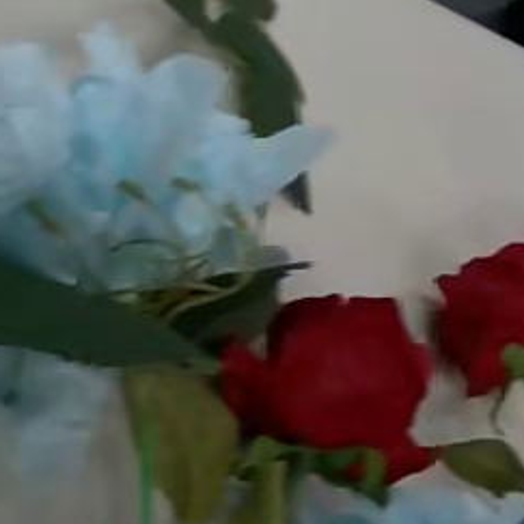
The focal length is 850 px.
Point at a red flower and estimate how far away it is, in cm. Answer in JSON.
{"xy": [335, 374], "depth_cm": 30.7}
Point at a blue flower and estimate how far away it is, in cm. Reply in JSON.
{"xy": [104, 149], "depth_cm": 23.7}
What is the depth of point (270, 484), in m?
0.30
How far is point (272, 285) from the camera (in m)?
0.31
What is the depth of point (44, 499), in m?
0.29
